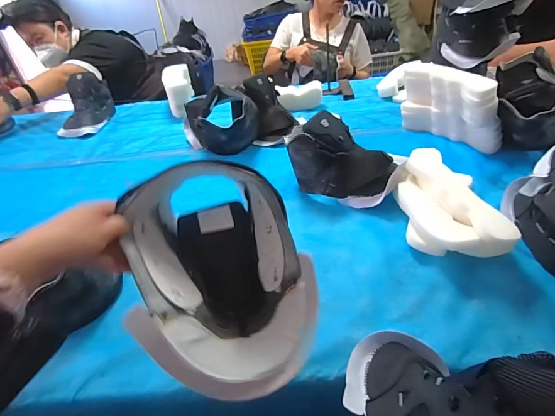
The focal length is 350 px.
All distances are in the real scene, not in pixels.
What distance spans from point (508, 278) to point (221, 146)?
2.405 ft

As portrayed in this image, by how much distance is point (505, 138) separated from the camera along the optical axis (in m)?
0.858

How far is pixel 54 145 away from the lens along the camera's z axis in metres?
1.223

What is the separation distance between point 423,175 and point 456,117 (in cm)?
30.5

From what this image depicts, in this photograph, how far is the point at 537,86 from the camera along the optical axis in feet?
2.517

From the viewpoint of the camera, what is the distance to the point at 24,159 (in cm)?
116.5

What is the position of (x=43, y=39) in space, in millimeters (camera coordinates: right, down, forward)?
(-985, -709, 1555)

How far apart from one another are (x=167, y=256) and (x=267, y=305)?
0.134 m

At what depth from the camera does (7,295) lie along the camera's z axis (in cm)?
27.7

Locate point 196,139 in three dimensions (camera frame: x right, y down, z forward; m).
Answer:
(-0.248, -0.212, 1.112)

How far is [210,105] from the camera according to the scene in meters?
0.949

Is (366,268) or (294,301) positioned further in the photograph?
(366,268)

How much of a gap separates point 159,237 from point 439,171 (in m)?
0.564

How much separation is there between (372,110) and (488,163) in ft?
1.510

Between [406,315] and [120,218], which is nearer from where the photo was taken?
[120,218]

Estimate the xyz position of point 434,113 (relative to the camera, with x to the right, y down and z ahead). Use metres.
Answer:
(0.434, -0.260, 0.954)

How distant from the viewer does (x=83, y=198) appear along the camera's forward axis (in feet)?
3.166

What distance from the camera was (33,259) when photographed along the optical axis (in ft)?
0.967

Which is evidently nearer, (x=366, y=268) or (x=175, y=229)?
(x=175, y=229)

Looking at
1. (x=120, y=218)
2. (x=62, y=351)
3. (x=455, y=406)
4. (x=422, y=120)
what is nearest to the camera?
(x=455, y=406)

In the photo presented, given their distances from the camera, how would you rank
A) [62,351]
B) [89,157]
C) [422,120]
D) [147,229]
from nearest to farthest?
[147,229] → [62,351] → [422,120] → [89,157]

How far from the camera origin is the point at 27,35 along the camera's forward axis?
1534 mm

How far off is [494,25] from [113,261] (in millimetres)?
1070
